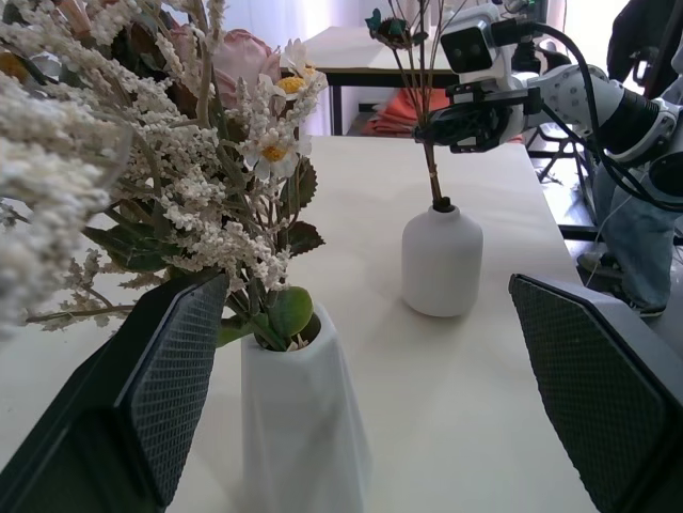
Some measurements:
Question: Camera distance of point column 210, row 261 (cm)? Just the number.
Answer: 11.1

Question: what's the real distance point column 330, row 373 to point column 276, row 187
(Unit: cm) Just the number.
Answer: 9.0

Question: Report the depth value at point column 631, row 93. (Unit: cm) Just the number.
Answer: 38.0

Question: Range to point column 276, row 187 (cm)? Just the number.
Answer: 12.9

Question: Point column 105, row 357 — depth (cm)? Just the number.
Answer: 6.3

